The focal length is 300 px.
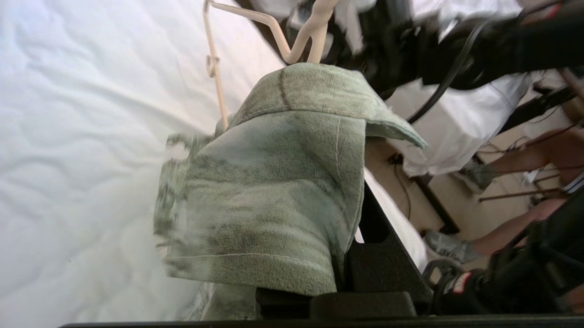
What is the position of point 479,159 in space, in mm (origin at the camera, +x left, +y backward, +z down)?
(-1104, -1733, -56)

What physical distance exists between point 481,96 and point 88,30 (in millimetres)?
1039

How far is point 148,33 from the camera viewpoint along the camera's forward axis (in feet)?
1.64

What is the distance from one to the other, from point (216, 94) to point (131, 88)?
0.13m

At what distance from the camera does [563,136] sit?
1.27 metres

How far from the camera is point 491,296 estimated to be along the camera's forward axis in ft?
1.37

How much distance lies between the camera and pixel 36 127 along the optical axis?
38.1 centimetres

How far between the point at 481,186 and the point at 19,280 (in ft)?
6.33

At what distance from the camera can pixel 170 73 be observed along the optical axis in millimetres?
491

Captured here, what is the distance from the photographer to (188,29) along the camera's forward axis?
1.768 ft

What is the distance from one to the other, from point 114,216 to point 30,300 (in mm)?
115

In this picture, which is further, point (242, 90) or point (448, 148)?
point (448, 148)

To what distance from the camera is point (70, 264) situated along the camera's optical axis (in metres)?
0.34

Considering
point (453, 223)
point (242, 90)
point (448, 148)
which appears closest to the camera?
point (242, 90)

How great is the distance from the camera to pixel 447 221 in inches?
58.18

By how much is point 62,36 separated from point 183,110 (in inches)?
8.06

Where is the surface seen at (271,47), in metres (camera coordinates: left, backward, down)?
(0.043, -0.613, -0.252)

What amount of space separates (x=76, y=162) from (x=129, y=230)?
0.379 feet

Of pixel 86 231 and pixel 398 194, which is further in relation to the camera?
pixel 398 194

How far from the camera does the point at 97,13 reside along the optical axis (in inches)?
18.83

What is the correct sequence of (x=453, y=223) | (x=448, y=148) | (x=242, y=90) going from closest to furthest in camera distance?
1. (x=242, y=90)
2. (x=448, y=148)
3. (x=453, y=223)

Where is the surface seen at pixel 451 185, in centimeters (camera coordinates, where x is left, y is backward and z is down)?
(-90.3, -166.9, 9.4)

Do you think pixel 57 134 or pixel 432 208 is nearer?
pixel 57 134
